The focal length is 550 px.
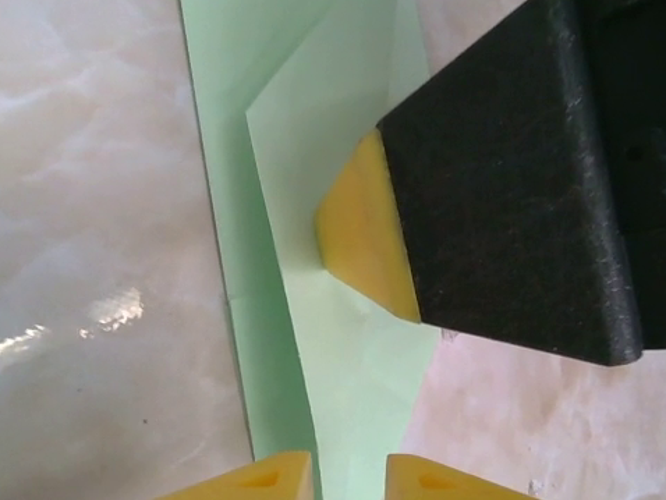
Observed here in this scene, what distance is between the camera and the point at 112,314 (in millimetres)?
111

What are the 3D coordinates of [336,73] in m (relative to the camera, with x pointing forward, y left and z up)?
(0.165, -0.001, 0.052)

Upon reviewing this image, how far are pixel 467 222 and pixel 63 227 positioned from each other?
0.253 feet

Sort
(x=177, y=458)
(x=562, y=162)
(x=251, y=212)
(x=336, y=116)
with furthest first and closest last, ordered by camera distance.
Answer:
1. (x=336, y=116)
2. (x=251, y=212)
3. (x=177, y=458)
4. (x=562, y=162)

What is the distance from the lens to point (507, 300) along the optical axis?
8.2cm

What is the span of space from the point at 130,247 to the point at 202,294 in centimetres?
1.9

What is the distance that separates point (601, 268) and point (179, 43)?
0.107 m

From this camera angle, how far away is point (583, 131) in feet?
0.241

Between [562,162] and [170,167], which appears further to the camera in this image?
[170,167]

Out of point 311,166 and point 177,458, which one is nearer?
point 177,458

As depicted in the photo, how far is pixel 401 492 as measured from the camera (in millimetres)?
73

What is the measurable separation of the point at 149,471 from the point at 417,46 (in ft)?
0.519

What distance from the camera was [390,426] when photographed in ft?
0.508

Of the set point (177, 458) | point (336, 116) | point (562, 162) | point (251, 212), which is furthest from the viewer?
point (336, 116)

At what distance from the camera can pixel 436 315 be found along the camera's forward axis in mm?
90

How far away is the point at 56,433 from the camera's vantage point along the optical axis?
0.330ft

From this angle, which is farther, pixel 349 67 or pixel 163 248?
pixel 349 67

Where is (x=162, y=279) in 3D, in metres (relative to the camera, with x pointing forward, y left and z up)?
(0.119, 0.037, -0.006)

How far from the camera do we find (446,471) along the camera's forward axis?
80 millimetres

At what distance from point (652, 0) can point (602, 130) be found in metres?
0.017

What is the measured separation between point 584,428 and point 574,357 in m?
0.175

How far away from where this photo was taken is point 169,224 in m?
0.123

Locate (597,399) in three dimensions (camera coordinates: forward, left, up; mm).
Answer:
(237, -118, -66)
